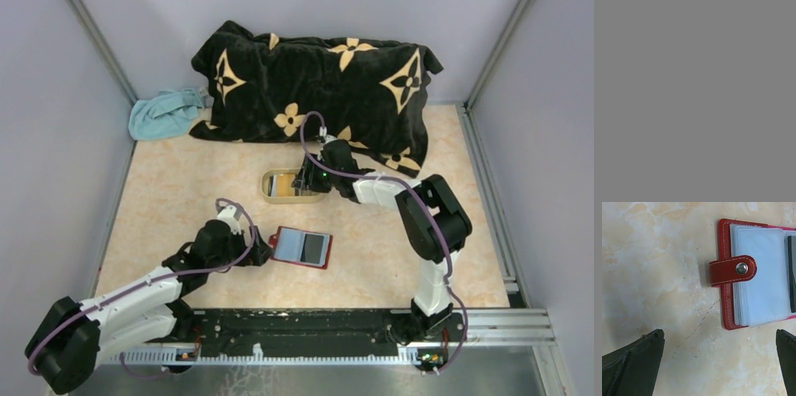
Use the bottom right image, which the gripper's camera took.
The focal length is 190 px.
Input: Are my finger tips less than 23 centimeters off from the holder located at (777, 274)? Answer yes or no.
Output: yes
